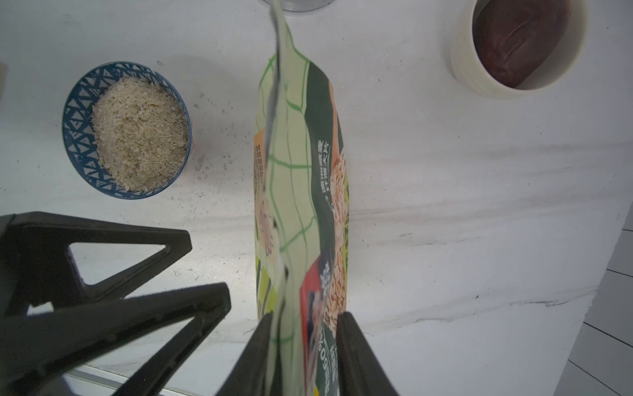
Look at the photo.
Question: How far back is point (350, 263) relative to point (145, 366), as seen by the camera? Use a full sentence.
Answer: How much farther point (350, 263) is than point (145, 366) from the camera: 19.1 centimeters.

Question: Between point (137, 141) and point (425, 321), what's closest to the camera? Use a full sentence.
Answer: For point (137, 141) versus point (425, 321), closer to the camera is point (137, 141).

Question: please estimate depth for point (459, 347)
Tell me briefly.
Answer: The distance from the camera to point (459, 347) is 29.4 centimeters.

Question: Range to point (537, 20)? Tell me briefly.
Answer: The picture puts point (537, 20) at a depth of 19.6 centimeters.

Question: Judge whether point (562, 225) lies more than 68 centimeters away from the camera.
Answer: no

